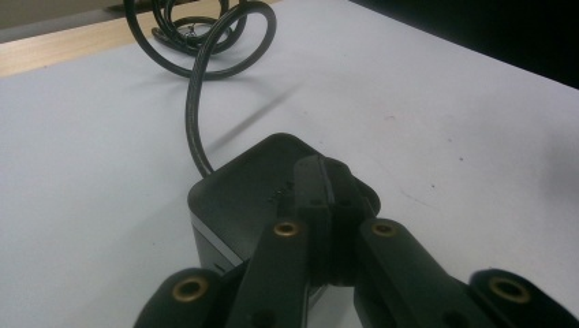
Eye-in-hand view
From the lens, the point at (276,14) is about thirty-seven centimetres away.
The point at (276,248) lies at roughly seven centimetres from the camera.
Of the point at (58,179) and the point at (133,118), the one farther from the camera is the point at (133,118).
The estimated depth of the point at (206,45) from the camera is seventeen centimetres.
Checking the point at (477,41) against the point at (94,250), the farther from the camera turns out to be the point at (477,41).
